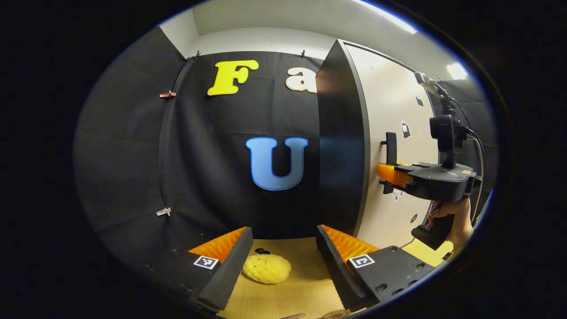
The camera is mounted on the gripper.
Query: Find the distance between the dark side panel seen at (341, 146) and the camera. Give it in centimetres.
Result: 38.0
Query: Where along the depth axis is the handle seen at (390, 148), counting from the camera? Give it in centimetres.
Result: 22.8
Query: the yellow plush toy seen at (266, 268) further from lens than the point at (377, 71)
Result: Yep.
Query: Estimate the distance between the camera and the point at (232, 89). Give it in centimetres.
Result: 64.3
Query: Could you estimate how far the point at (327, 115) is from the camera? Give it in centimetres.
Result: 48.1
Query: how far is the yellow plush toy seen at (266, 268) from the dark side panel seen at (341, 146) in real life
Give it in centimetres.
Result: 52.7
